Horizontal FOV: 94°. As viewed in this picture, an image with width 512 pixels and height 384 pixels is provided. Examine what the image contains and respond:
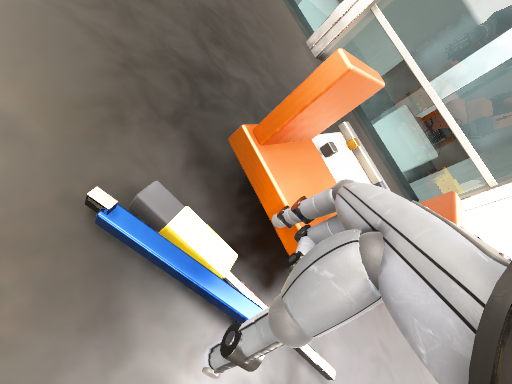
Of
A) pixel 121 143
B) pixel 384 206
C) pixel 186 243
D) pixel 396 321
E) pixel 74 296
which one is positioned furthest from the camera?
pixel 121 143

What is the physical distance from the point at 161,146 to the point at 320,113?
139 mm

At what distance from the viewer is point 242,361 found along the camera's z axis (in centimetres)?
9.5

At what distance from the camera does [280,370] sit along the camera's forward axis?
18.7 centimetres

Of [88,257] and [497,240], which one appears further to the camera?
[497,240]

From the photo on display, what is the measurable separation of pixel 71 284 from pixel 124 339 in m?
0.042

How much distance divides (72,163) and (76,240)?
2.05 inches

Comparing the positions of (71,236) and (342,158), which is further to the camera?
(342,158)

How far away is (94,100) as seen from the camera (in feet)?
0.606

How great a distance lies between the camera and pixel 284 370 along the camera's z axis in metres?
0.189

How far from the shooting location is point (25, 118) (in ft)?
0.490

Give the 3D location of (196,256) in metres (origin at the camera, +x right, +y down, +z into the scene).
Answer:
(-0.041, 0.045, 0.165)

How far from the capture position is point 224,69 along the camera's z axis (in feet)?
1.083

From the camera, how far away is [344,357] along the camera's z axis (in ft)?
0.780

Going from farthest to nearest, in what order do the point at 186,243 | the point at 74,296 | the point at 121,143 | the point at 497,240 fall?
1. the point at 497,240
2. the point at 121,143
3. the point at 186,243
4. the point at 74,296

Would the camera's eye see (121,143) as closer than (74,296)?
No

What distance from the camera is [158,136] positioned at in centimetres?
20.9

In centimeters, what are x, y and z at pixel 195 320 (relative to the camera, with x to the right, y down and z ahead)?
(-4.1, 8.8, 16.2)

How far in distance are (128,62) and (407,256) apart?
266mm

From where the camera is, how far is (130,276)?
149 millimetres

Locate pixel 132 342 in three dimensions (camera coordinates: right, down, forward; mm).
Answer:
(-70, 86, 135)

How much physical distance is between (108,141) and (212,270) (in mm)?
123

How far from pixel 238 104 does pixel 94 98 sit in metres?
0.170
